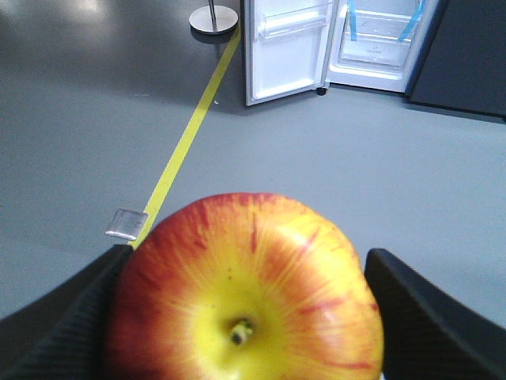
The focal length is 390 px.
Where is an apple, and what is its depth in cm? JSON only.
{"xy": [245, 288], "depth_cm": 9.6}
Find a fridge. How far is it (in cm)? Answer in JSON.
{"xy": [304, 45], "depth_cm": 158.1}
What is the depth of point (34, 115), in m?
1.795
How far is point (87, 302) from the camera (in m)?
0.088
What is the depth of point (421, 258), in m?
1.308
